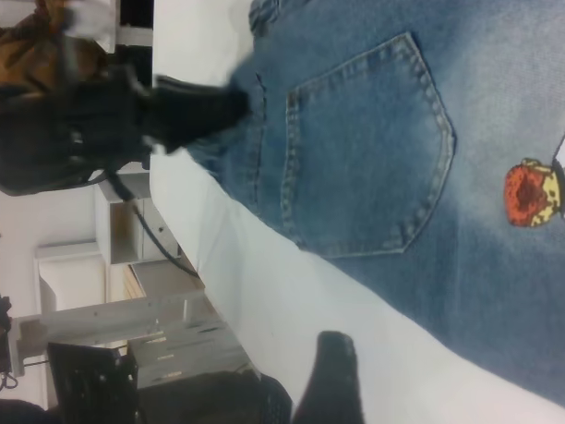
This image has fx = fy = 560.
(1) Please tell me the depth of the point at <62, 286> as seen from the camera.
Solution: 2985 mm
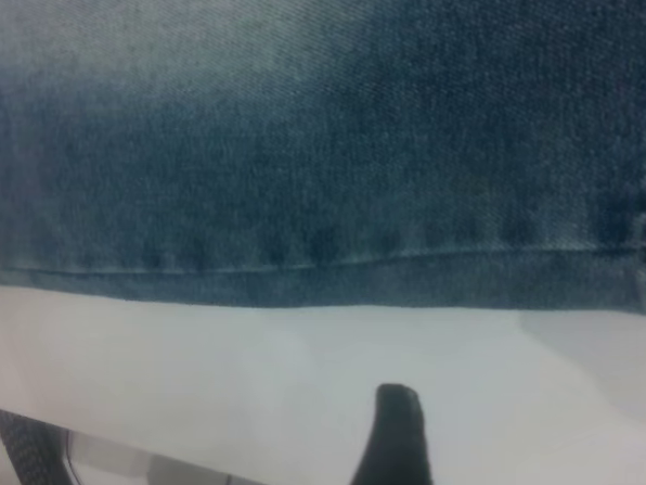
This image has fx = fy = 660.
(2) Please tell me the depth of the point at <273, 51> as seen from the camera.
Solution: 176 mm
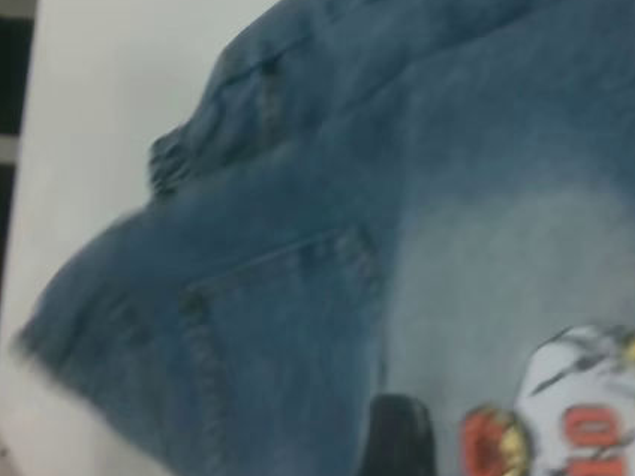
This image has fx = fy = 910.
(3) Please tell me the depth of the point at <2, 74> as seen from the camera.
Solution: 1579 mm
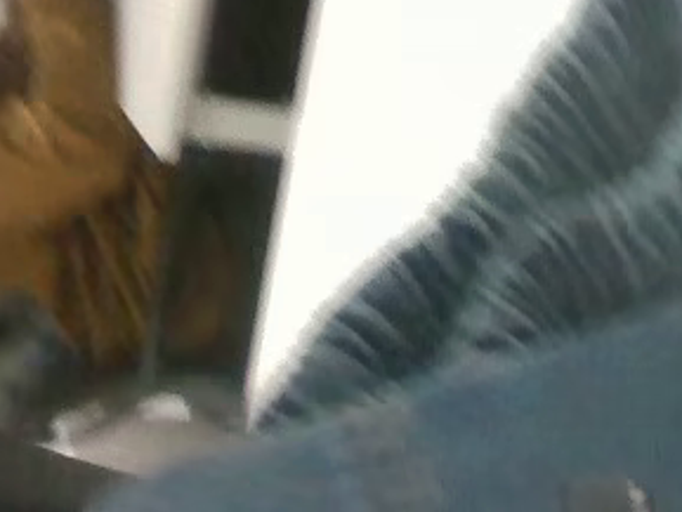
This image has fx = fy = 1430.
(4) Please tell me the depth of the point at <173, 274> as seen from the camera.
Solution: 2068 mm
